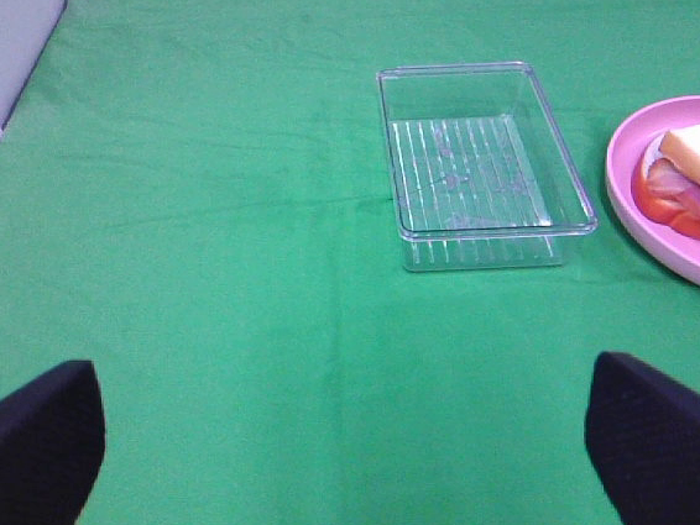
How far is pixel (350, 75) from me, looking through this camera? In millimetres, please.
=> 590 millimetres
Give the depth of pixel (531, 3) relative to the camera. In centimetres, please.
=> 67.4 centimetres
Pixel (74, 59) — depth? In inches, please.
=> 23.8 inches
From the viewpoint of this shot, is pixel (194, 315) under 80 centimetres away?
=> yes
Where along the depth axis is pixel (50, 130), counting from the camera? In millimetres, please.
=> 539 millimetres
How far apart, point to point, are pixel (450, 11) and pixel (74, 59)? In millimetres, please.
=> 396 millimetres
